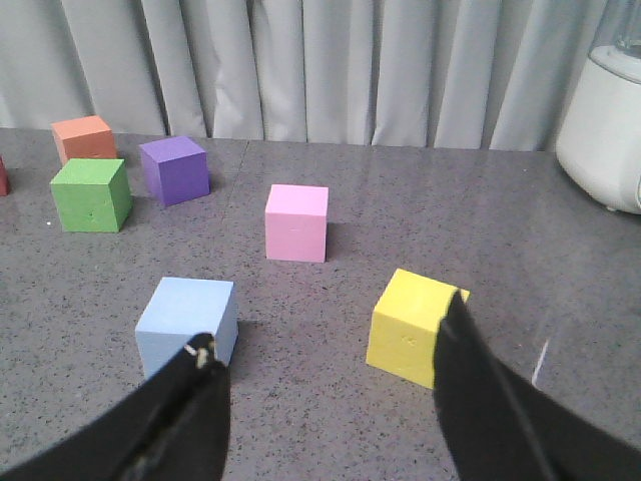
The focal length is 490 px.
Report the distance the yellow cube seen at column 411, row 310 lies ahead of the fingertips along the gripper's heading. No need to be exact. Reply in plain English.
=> In the gripper's forward direction, the gap from the tips to the yellow cube seen at column 411, row 310 measures 0.24 metres.
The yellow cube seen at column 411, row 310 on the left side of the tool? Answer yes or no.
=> No.
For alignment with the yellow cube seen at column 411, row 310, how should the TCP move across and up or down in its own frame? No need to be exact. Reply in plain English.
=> The sideways and vertical offset from the gripper's axis to the yellow cube seen at column 411, row 310 is 0.07 metres to the right and 0.12 metres down.
